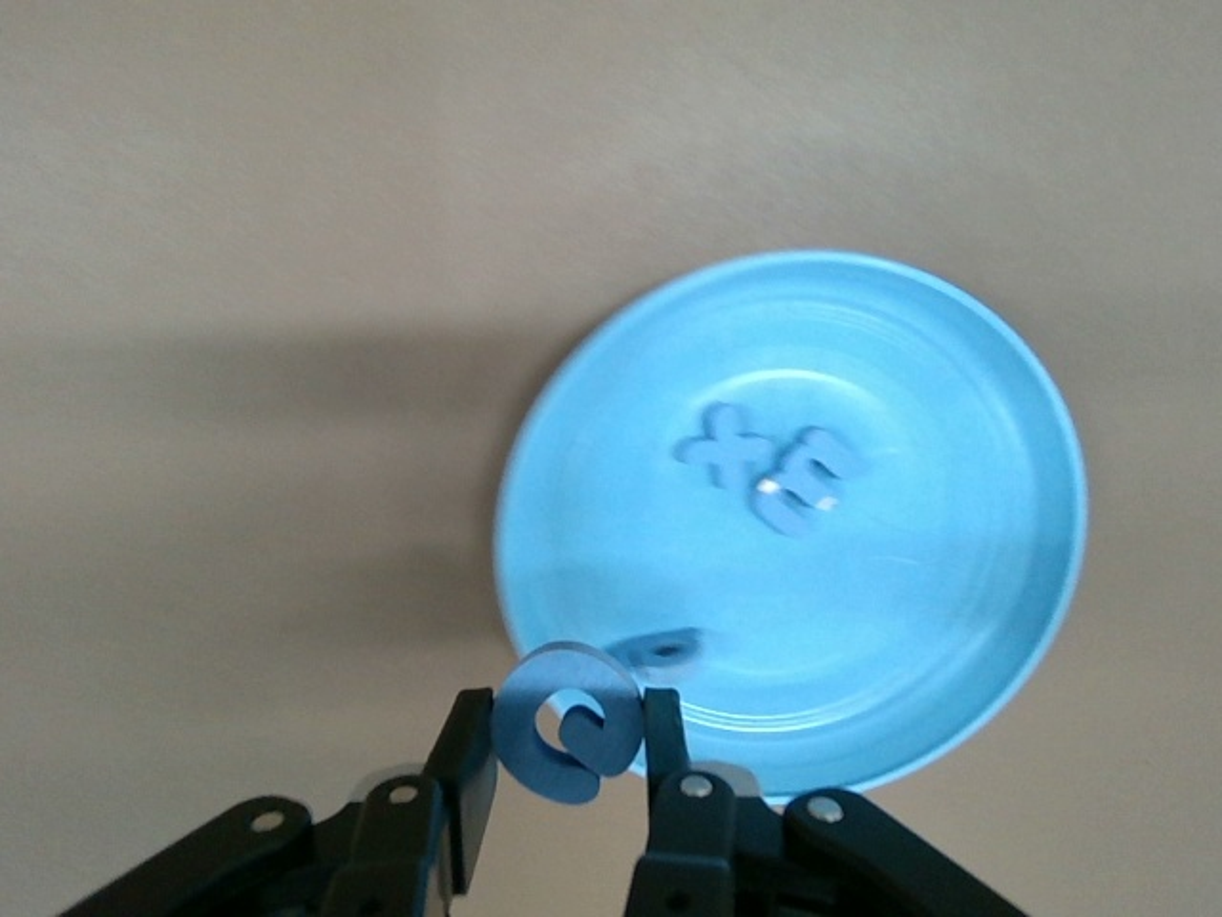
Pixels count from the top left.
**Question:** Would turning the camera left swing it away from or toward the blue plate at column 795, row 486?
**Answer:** Away from

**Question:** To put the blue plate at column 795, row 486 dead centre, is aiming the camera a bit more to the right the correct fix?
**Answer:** Yes

